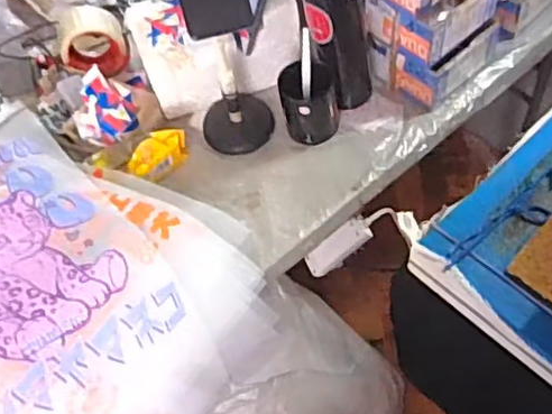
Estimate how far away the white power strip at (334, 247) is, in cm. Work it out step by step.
Edges: (310, 272), (367, 224)
True size ≈ 11.8 cm
Size in pixels = √((367 − 310)² + (272 − 224)²) = 75 px
Focal length ≈ 650 px
Distance from the camera = focal length × true size / size in pixels = 650 × 11.8 / 75 = 102.3 cm
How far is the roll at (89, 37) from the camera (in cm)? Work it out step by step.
Edges: (84, 5), (84, 73)
True size ≈ 10.7 cm
Size in pixels = 73 − 5 = 68 px
Distance from the camera = focal length × true size / size in pixels = 650 × 10.7 / 68 = 102.3 cm
